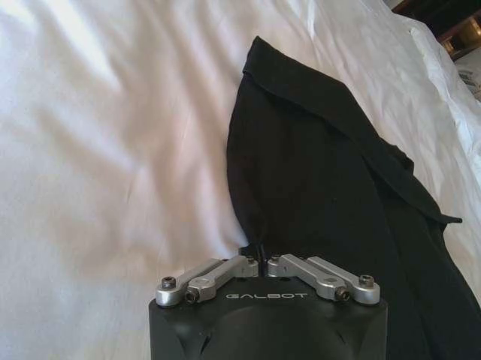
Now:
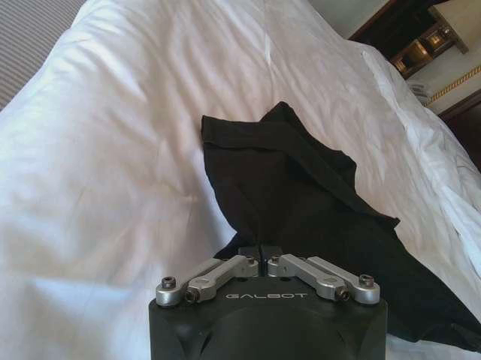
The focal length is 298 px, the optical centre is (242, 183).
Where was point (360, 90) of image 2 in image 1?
[412, 76]
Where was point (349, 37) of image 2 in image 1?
[393, 10]
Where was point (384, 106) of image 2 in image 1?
[435, 97]
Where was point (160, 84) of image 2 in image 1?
[152, 60]
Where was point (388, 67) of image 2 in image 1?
[438, 48]
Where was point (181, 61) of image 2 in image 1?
[191, 25]
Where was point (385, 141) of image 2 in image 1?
[440, 143]
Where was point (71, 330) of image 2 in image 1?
out of view
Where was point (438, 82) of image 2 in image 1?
out of view
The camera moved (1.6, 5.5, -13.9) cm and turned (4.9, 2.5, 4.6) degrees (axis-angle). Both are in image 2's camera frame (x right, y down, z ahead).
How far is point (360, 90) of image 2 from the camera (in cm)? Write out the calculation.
In image 1: (412, 76)
Lens distortion: small
Corrected for the turn = (412, 76) rotated by (-4.9, -2.5, -4.6) degrees = (383, 94)
Parallax in x = 383 - 360 = 23 px
Pixels from centre = 383 - 242 = 141 px
Depth = (focal length * move right - pixels from centre * move ahead) / parallax = (298 * 1.6 - 141 * (-13.9)) / 23 = (476.8 - (-1959.9)) / 23 = 2436.7 / 23 = 105.9 cm
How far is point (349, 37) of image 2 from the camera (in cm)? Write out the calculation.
In image 1: (393, 10)
Lens distortion: small
Corrected for the turn = (393, 10) rotated by (-4.9, -2.5, -4.6) degrees = (358, 35)
Parallax in x = 358 - 349 = 9 px, too small to triangulate
Estimated depth ≈ 345.1 cm
